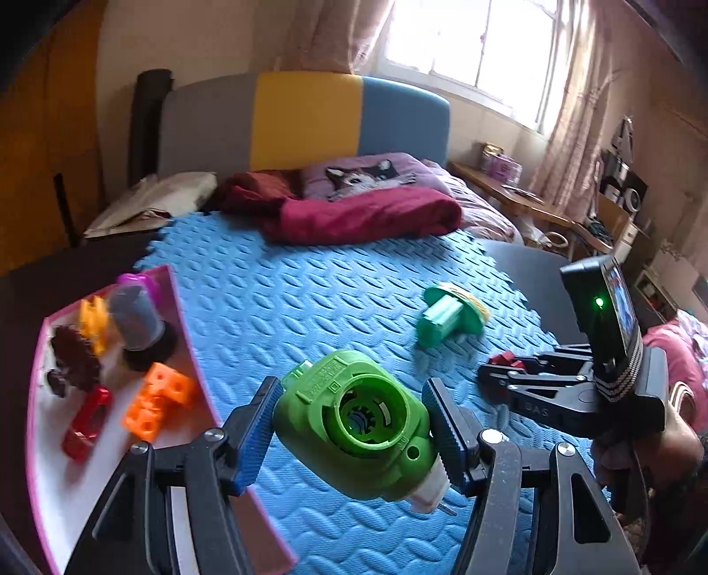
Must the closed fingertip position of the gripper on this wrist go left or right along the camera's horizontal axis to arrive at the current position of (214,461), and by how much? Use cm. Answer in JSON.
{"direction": "left", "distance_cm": 3.9}

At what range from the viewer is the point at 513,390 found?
0.549 ft

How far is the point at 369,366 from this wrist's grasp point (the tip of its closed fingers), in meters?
0.03

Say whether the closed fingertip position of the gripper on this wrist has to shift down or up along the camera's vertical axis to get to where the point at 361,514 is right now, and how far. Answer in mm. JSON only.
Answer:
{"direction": "down", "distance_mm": 98}

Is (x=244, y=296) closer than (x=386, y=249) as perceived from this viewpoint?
Yes

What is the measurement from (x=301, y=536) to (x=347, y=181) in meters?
0.78

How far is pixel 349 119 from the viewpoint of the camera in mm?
780

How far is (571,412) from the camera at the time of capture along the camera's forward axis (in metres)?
0.11

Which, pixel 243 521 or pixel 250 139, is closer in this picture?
pixel 243 521

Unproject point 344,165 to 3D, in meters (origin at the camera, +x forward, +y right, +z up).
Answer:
(0.777, -0.023, 0.454)

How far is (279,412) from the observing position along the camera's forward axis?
0.10 m

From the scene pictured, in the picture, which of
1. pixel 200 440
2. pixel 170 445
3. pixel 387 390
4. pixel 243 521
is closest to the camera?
pixel 200 440

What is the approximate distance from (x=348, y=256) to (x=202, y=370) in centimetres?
23.2

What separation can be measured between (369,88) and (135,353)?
3.373 ft

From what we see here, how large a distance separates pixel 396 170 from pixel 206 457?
0.82 meters

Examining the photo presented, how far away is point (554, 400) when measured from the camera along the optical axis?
0.426ft

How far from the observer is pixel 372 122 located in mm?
801

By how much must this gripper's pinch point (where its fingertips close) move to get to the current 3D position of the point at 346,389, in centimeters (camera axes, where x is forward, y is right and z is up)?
(-3.7, -0.1, 0.6)

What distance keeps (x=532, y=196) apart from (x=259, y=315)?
1.32 metres

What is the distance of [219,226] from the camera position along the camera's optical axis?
381 mm

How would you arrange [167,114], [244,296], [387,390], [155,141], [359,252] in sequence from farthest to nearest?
[155,141], [167,114], [359,252], [244,296], [387,390]

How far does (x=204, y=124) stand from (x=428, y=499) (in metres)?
1.08

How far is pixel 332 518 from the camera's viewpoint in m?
0.14

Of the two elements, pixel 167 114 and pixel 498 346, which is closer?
pixel 498 346

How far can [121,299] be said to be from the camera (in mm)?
157

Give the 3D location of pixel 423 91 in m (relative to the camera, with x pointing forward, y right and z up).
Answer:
(0.776, 0.280, 0.842)

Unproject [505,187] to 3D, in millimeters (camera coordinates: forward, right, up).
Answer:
(1007, 707, 556)
